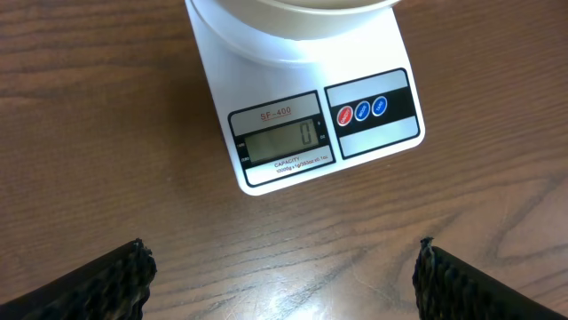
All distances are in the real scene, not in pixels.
So how far is point (162, 295) from point (20, 227)? Tell me briefly.
Straight line: 10.9 centimeters.
How far back from the lens is point (146, 22)? Answer in a sentence.
It's 22.1 centimeters away.
What's the depth of point (482, 254) in this frame? Tell me briefly.
23.8 centimeters or so.
Check whether point (270, 175) lies at a greater depth than point (495, 204).
nope
Range to point (162, 295)? Tell me briefly.
20.7 centimeters or so.
What's the camera depth reading for point (46, 166)? Answer in a sentence.
It's about 20.5 centimeters away.
